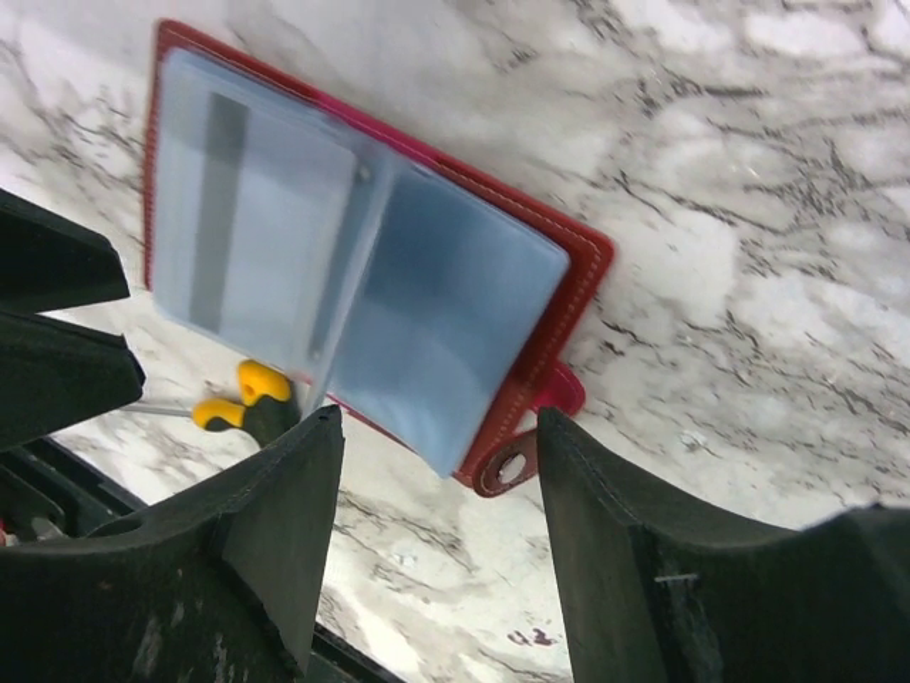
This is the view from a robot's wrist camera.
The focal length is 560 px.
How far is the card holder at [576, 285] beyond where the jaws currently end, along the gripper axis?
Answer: Approx. 3.4 centimetres.
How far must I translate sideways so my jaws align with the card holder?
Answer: 3.9 centimetres right.
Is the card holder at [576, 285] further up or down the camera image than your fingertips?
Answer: Up.
